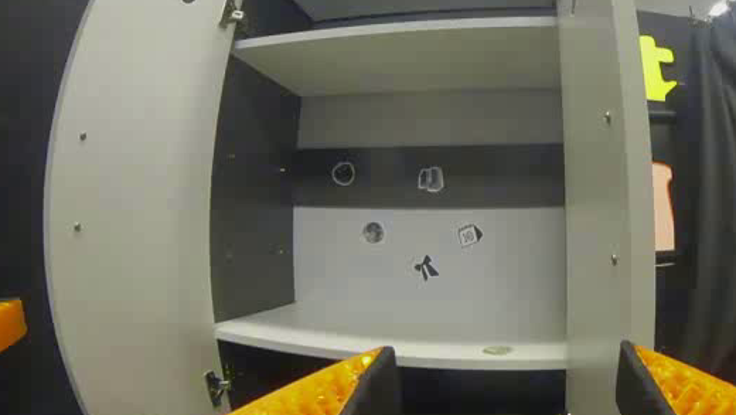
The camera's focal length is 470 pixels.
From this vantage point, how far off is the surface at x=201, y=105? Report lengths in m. Its depth is about 0.552 metres.
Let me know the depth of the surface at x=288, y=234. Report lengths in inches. The camera is 31.3 inches from the surface at x=288, y=234.
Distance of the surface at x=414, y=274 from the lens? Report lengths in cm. Close to 74.4 centimetres.
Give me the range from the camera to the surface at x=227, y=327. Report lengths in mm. 578 millimetres.
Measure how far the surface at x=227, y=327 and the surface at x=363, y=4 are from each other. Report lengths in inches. They're about 24.1 inches apart.
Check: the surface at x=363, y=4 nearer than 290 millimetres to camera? No.
